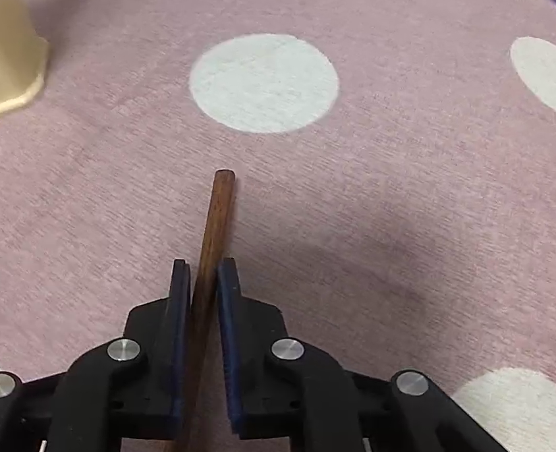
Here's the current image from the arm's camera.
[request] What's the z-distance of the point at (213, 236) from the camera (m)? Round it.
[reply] 0.14 m
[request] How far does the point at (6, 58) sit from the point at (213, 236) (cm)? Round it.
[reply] 14 cm
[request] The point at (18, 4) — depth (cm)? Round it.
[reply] 16 cm
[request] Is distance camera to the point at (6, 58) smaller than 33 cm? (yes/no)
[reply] yes
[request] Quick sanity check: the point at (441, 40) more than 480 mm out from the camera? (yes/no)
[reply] no
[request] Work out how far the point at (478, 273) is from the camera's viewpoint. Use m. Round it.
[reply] 0.14 m
